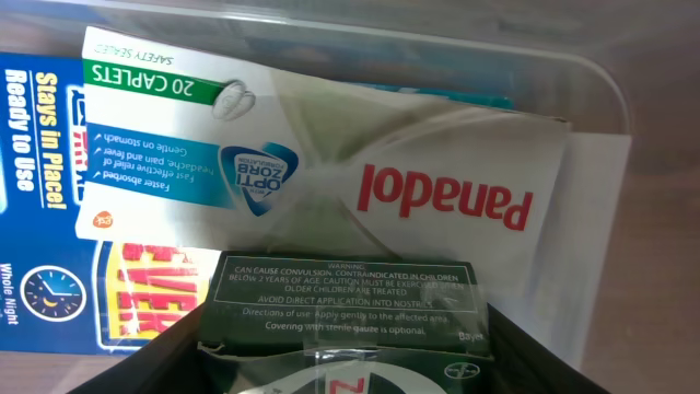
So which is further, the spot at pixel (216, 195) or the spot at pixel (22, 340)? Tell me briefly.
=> The spot at pixel (22, 340) is further.
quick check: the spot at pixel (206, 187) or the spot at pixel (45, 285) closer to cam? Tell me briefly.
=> The spot at pixel (206, 187) is the nearer one.
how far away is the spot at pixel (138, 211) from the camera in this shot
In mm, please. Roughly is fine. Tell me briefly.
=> Around 86 mm.
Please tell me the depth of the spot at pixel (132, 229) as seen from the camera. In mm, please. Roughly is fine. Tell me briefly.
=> Roughly 87 mm from the viewpoint.
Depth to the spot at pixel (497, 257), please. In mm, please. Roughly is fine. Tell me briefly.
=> Close to 92 mm.
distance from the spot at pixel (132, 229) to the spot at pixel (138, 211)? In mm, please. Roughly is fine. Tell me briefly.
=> They're about 5 mm apart.
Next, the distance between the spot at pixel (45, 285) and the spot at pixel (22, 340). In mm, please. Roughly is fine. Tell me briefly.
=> About 24 mm apart.
